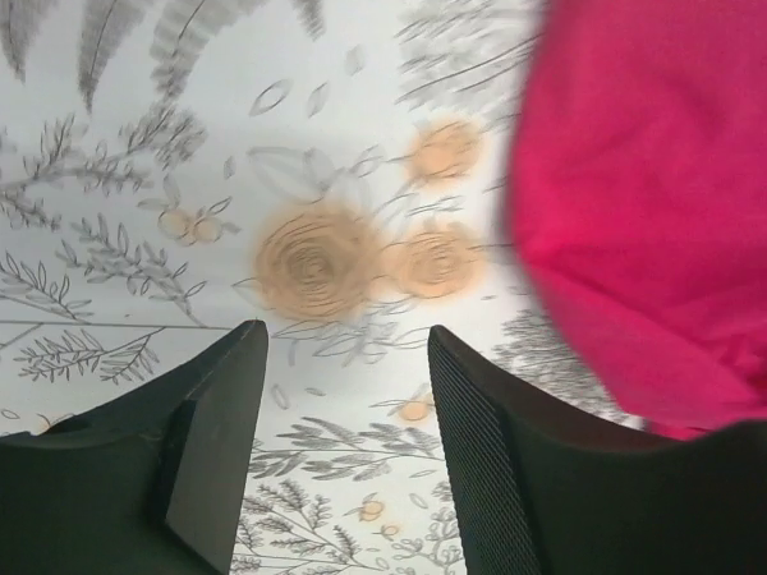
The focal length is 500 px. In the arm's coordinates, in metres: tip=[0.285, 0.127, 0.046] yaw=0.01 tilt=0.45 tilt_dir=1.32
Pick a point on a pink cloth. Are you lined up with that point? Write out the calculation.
Pink cloth: at (637, 201)
Going straight down, the gripper lands at: (333, 289)
Offset right in the picture ≈ 0.103 m
Offset up in the picture ≈ 0.030 m
Picture right, in the arm's axes = (cos(yaw), sin(yaw)) = (cos(0.01), sin(0.01)) = (1.000, 0.010)
Picture up, in the arm's axes = (-sin(yaw), cos(yaw)) = (-0.010, 1.000)
Move = offset right × picture right + offset up × picture up = 0.103 × (1.000, 0.010) + 0.030 × (-0.010, 1.000) = (0.103, 0.031) m
New position = tip + move = (0.285, 0.127) + (0.103, 0.031) = (0.388, 0.158) m
Length of the move = √(0.103² + 0.031²) = 0.108 m
Lined up (within 0.02 m)? 0.108 ≥ 0.02, so no
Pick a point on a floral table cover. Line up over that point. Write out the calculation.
Floral table cover: at (200, 147)
Going straight down, the gripper lands at: (333, 289)
Offset right in the picture ≈ -0.040 m
Offset up in the picture ≈ 0.049 m
Picture right, in the arm's axes = (cos(yaw), sin(yaw)) = (cos(0.01), sin(0.01)) = (1.000, 0.010)
Picture up, in the arm's axes = (-sin(yaw), cos(yaw)) = (-0.010, 1.000)
Move = offset right × picture right + offset up × picture up = -0.040 × (1.000, 0.010) + 0.049 × (-0.010, 1.000) = (-0.040, 0.049) m
New position = tip + move = (0.285, 0.127) + (-0.040, 0.049) = (0.245, 0.176) m
Length of the move = √((-0.040)² + 0.049²) = 0.063 m
Lined up before the move (within 0.02 m)? 0.063 ≥ 0.02, so no
